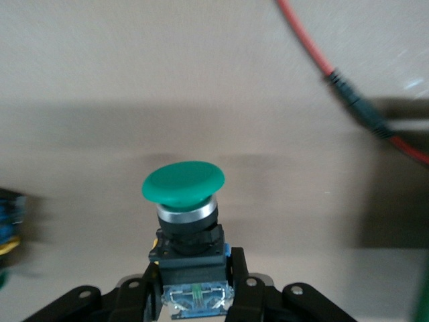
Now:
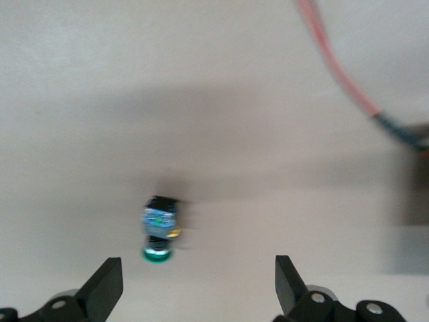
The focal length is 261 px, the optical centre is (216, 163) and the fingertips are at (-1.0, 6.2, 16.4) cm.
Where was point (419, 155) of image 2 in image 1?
[380, 145]
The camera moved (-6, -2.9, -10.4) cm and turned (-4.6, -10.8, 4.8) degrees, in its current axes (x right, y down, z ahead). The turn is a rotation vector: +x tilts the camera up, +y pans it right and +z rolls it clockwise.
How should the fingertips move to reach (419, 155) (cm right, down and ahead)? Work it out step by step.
Same point in image 1: (380, 145)
Lens distortion: small
Without the rotation = (380, 145) rotated by (4.6, 10.8, -4.8) degrees = (458, 101)
Disparity in y = 101 - 155 = -54 px
Pixels from centre = 101 - 163 = -62 px
Depth = (focal length · move down - pixels from centre · move ahead) / disparity = (261 · (-2.9) - (-62) · (-10.4)) / (-54) = (-756.9 - 644.8) / (-54) = -1401.7 / (-54) = 26.0 cm
Right of the camera ≈ 20.5 cm
Down from the camera ≈ -0.8 cm
Offset = (right, down, depth) - fingertips = (20.5, -0.8, 26.0) - (-1.0, 6.2, 16.4) = (21.5, -7.0, 9.6) cm
Would closing now pinch that exact spot? no
